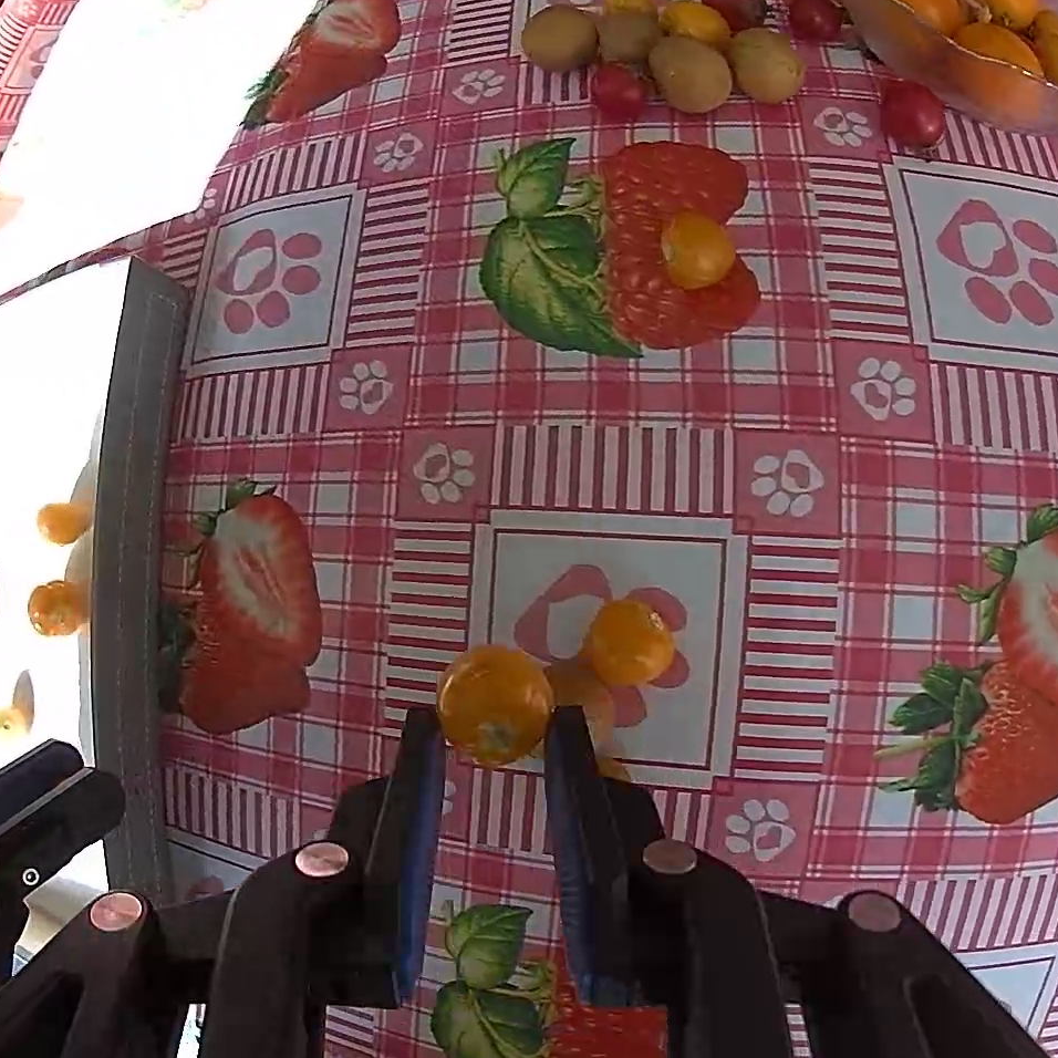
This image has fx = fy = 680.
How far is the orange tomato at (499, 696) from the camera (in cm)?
12.4
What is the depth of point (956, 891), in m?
0.143
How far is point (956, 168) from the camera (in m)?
0.154
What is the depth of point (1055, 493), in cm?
14.2
